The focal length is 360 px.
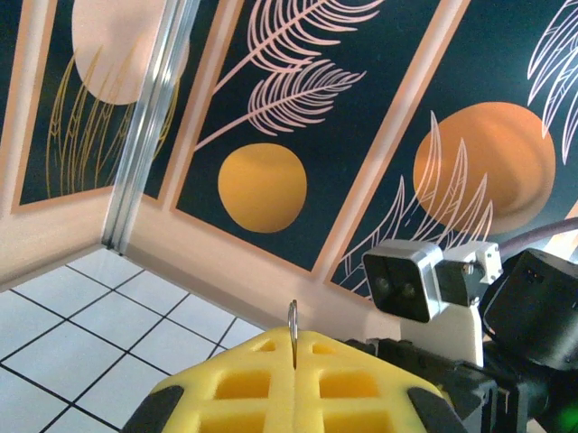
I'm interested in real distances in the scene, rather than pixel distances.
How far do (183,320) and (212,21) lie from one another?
0.530 metres

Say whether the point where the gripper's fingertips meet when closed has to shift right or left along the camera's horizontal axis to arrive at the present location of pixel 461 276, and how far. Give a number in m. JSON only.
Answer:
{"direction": "right", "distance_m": 0.087}

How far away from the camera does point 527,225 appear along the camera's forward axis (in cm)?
61.9

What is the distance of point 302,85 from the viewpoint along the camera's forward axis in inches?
25.02

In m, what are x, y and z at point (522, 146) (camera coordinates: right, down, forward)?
(0.392, -0.120, 0.590)

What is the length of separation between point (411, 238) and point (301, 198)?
219 millimetres

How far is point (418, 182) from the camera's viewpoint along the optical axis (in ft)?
2.091

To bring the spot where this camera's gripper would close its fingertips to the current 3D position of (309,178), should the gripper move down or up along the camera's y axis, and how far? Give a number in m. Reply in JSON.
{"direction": "up", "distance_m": 0.110}

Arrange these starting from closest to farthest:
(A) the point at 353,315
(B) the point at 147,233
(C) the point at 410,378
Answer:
(C) the point at 410,378 < (A) the point at 353,315 < (B) the point at 147,233

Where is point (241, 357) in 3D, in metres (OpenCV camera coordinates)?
(-0.010, 0.029, 0.075)

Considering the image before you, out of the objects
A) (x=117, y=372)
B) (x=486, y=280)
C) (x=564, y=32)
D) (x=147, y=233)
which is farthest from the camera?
(x=147, y=233)

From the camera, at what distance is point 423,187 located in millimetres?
637

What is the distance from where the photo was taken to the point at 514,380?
0.177m

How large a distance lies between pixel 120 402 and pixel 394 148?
56.0 centimetres

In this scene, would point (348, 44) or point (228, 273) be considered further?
point (228, 273)

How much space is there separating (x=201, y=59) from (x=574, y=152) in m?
0.660

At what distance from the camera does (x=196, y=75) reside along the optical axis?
66.6cm

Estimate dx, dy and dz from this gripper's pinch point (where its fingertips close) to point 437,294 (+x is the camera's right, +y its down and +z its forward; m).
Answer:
(0.079, 0.007, 0.097)

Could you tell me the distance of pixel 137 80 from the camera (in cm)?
63.9

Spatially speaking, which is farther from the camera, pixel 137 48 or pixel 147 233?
pixel 147 233

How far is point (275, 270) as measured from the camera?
72.9 cm

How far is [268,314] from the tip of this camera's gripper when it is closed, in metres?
0.683

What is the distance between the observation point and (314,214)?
688mm

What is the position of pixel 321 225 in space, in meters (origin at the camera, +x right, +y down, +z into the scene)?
(0.067, 0.013, 0.690)

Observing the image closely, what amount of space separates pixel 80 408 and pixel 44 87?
402 millimetres

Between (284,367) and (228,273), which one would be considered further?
(228,273)

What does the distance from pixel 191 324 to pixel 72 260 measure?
0.242 meters
